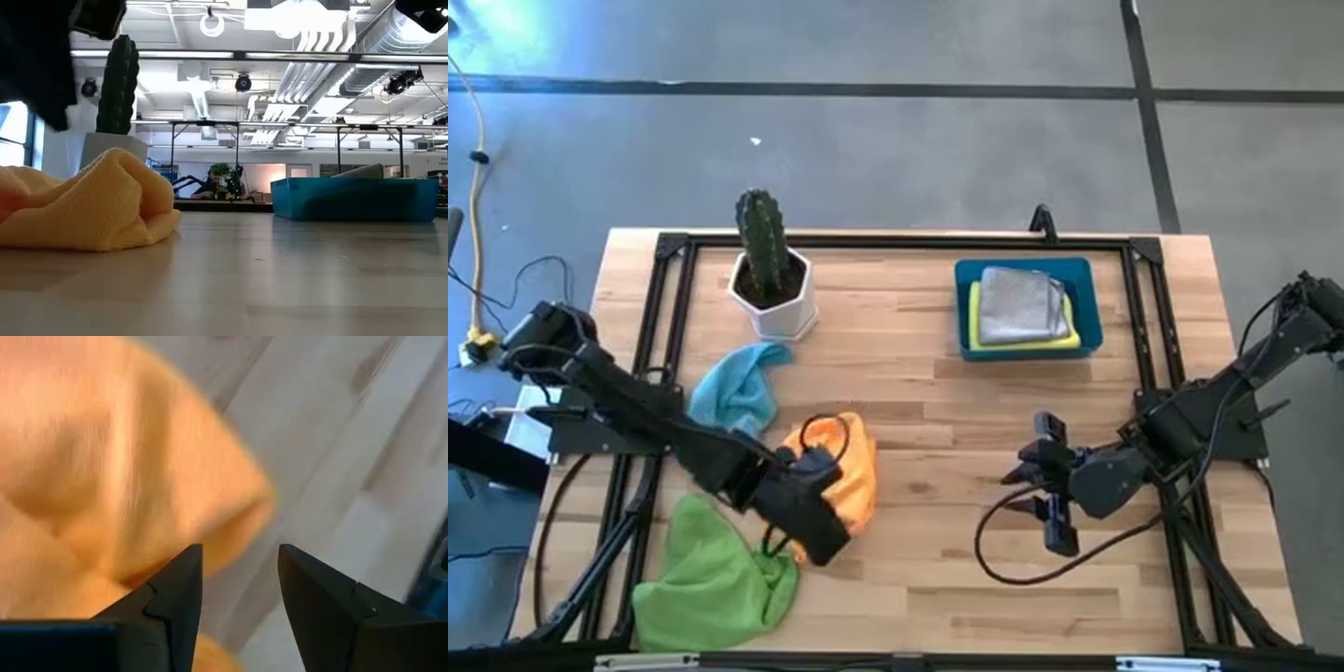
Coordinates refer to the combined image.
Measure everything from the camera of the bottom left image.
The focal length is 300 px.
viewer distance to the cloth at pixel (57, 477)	0.151 m
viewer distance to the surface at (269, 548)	0.208 m
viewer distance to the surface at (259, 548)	0.205 m
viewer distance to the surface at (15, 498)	0.147 m
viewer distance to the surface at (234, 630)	0.197 m
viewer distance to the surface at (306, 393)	0.221 m
